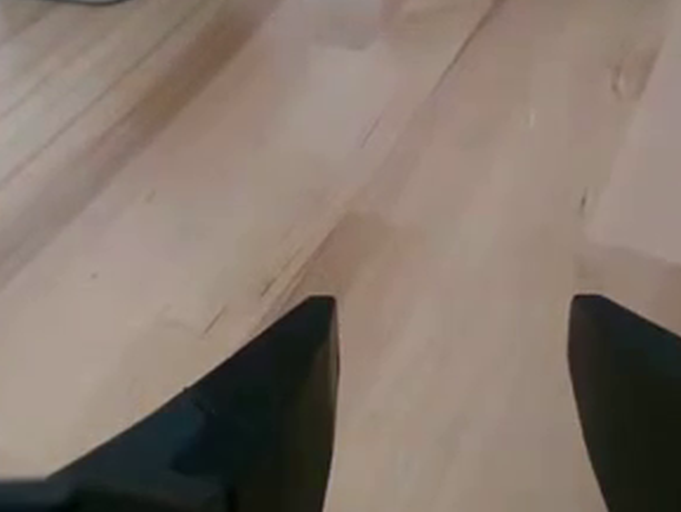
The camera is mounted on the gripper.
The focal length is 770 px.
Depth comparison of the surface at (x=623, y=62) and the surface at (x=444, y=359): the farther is the surface at (x=623, y=62).
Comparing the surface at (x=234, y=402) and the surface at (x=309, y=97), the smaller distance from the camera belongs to the surface at (x=234, y=402).
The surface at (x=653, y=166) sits 30.7 centimetres from the camera.
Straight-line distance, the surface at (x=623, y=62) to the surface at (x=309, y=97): 15.3 centimetres.
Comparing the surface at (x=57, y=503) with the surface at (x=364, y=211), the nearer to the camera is the surface at (x=57, y=503).
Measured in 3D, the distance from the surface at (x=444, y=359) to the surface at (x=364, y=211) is 8.0 centimetres.
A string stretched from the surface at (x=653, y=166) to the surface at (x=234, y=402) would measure 27.6 centimetres.
